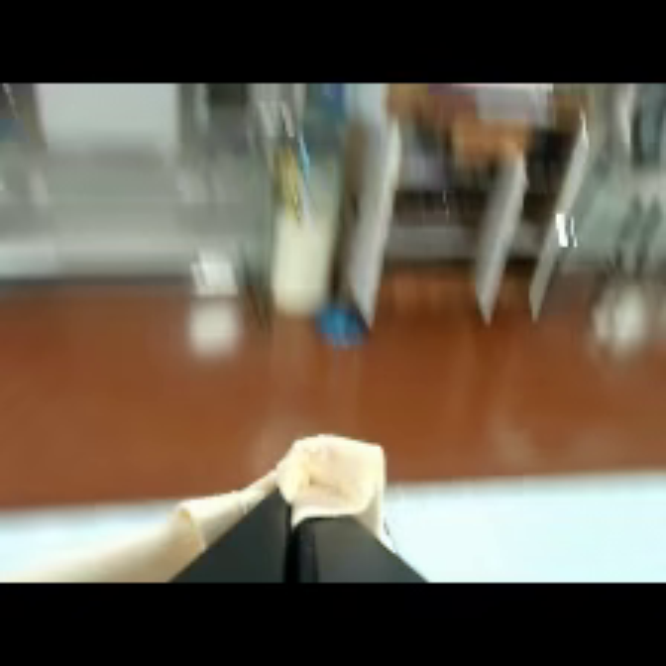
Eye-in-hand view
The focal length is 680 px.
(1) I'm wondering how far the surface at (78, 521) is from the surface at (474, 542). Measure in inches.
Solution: 21.3
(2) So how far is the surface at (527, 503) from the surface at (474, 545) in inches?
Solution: 5.3
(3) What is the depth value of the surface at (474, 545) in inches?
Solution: 37.0
